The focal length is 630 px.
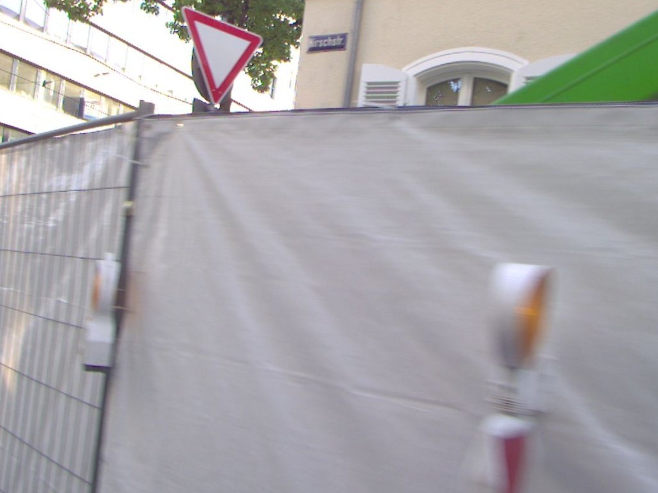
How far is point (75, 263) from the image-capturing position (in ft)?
8.51

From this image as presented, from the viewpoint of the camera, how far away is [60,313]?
8.50 feet

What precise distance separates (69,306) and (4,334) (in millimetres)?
816

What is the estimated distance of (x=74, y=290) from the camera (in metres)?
2.50

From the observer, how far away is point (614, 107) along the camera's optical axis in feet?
4.33

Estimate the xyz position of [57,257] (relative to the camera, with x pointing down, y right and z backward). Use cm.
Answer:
(5, -116, -268)

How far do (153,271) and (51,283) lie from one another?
0.92m

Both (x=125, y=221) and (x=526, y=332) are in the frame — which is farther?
(x=125, y=221)

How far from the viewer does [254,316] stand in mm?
1842

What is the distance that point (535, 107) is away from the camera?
1.38 m

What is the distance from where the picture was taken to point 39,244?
278cm

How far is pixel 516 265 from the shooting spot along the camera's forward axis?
127cm

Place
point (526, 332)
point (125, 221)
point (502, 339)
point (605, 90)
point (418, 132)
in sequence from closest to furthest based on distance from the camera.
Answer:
point (526, 332), point (605, 90), point (502, 339), point (418, 132), point (125, 221)

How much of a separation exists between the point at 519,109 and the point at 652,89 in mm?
273

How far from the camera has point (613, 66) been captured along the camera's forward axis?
1.36 meters

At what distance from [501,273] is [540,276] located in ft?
0.26

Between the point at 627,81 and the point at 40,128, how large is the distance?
107ft

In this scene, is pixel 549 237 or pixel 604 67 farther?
pixel 604 67

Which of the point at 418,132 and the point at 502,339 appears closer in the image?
the point at 502,339

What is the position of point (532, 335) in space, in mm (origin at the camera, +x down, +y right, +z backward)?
(175, 410, -1262)

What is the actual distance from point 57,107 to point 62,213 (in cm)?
3179

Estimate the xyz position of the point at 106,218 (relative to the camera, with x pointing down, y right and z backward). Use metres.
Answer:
(-0.10, -0.85, -2.42)

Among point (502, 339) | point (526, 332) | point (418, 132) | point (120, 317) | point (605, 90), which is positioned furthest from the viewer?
point (120, 317)
